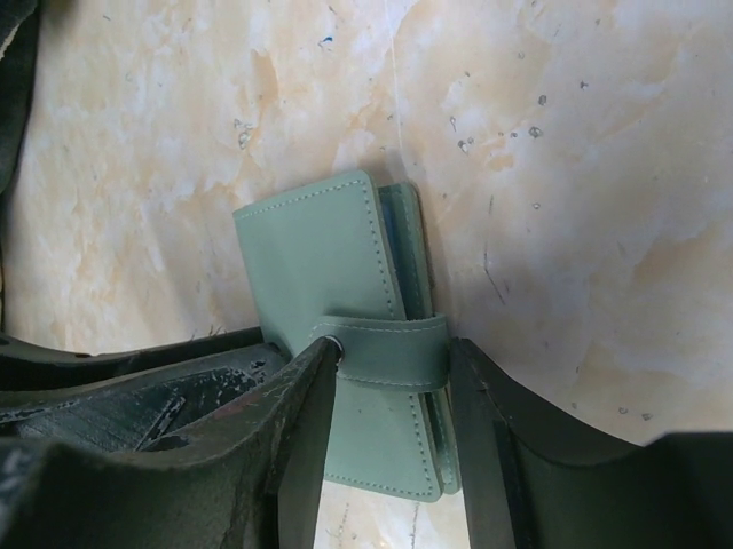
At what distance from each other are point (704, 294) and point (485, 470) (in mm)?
63

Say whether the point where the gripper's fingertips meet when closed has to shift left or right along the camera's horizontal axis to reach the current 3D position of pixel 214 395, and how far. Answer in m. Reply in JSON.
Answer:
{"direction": "left", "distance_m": 0.060}

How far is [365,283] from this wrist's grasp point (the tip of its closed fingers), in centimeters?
2.1

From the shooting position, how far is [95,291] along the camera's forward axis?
1.155ft

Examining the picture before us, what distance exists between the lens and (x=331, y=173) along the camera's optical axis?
0.173 metres

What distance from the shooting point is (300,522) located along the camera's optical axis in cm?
9.8

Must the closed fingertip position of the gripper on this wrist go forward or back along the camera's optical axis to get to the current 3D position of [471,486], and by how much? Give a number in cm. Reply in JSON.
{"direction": "back", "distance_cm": 4.1}

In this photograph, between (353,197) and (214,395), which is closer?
(353,197)

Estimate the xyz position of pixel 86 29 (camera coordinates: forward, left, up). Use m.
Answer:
(0.272, 0.147, 0.129)

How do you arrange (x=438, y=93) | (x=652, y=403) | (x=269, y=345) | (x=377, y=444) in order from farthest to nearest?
(x=269, y=345), (x=377, y=444), (x=438, y=93), (x=652, y=403)

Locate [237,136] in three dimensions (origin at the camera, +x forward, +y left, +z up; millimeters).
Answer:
(204, 51, 56)

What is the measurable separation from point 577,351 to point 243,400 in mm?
84

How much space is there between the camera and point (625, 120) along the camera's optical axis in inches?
4.17

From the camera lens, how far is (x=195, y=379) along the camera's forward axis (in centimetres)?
17.2

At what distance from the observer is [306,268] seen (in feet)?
0.550

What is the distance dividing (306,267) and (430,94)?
6.8 cm

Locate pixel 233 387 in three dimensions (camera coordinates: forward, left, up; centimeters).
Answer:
(17.5, 4.6, -3.9)

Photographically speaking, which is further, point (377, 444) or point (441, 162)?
point (377, 444)

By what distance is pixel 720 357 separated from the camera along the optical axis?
103 mm

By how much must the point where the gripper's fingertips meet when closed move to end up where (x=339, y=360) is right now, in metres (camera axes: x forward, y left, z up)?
(0.006, 0.017, -0.005)

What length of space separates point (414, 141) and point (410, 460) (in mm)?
99

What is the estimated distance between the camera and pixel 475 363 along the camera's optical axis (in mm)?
117

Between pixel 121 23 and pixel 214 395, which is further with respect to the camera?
pixel 121 23

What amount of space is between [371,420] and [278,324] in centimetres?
5.0

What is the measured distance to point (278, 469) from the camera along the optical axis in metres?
0.081

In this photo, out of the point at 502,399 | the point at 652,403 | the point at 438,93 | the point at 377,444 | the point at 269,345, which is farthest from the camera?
the point at 269,345

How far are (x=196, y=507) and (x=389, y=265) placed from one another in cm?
10.1
